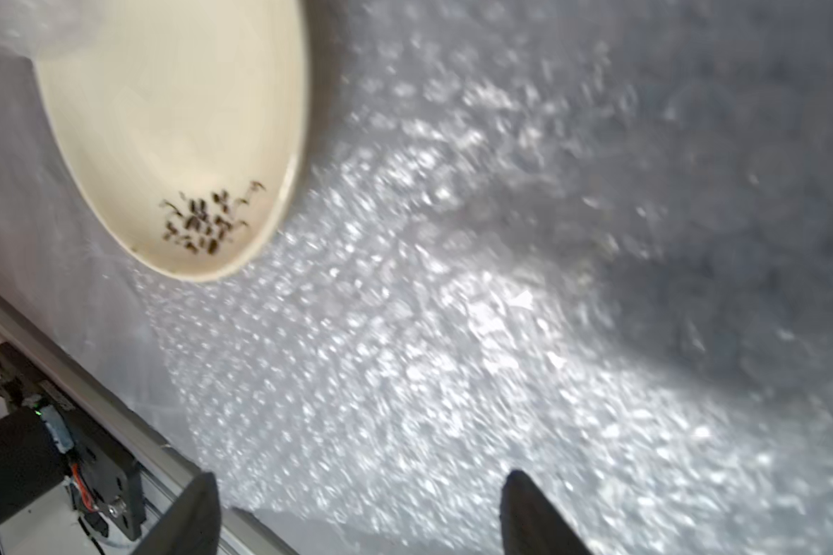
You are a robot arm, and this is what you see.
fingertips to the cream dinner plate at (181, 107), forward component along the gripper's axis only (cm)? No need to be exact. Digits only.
12

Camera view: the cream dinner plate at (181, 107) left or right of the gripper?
left

